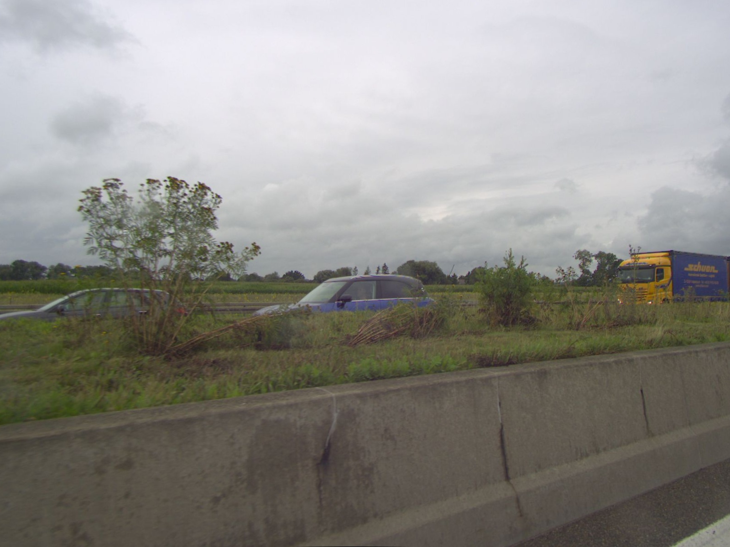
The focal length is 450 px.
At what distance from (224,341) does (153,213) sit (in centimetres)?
113

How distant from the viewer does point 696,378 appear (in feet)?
13.4

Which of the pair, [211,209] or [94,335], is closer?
[211,209]

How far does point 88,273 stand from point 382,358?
2556 mm

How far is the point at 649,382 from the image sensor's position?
3.62 m

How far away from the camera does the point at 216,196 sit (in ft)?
12.2

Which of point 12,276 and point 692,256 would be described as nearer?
point 692,256

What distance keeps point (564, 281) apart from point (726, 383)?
2.51 meters

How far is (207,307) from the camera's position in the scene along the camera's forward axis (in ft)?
11.9

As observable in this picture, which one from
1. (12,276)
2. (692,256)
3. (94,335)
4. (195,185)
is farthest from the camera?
(12,276)

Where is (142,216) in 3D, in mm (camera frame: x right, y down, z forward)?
(-1886, -460, 3764)

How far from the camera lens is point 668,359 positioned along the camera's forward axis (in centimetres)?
382

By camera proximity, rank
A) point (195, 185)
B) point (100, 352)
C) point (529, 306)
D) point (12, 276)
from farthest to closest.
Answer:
point (12, 276) > point (529, 306) > point (195, 185) > point (100, 352)

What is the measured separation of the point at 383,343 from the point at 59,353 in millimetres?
2563

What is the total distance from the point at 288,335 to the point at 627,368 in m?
2.78

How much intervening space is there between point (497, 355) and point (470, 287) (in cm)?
276

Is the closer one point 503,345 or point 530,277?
point 503,345

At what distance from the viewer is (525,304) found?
563cm

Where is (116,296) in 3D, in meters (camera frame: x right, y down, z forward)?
(-1.94, 0.17, 3.47)

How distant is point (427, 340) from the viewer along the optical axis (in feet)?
14.1

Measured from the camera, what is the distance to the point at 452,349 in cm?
341

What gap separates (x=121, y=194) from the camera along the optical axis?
11.8 ft

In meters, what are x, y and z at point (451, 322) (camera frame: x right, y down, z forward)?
(1.06, 0.57, 5.49)
